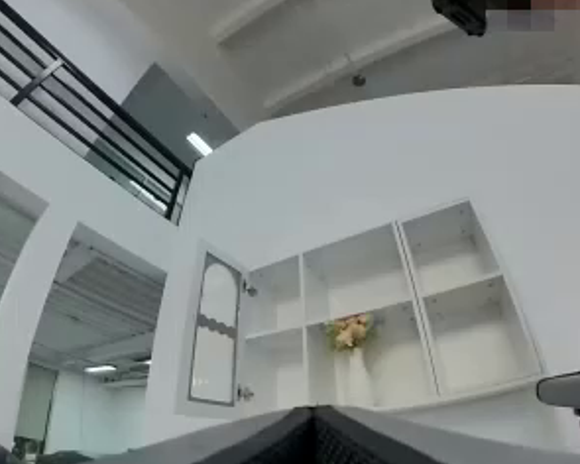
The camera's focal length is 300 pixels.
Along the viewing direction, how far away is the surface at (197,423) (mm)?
1310
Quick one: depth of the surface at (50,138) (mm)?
1671
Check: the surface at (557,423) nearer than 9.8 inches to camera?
No
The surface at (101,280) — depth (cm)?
266.7
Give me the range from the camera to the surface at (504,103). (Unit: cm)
138.6
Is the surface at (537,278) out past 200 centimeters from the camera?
No
